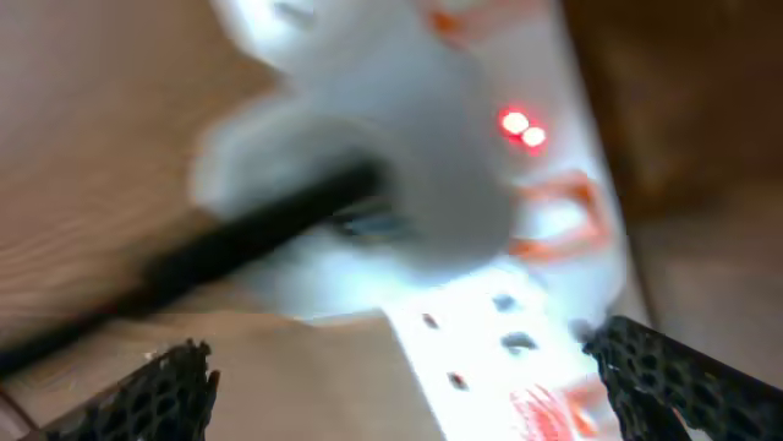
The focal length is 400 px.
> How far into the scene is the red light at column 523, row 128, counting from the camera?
around 9.0 centimeters
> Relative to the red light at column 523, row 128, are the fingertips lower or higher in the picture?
lower
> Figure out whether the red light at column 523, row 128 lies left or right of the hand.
right
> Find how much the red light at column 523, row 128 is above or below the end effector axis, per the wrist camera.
5.2 centimeters up
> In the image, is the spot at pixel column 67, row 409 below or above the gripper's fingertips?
below
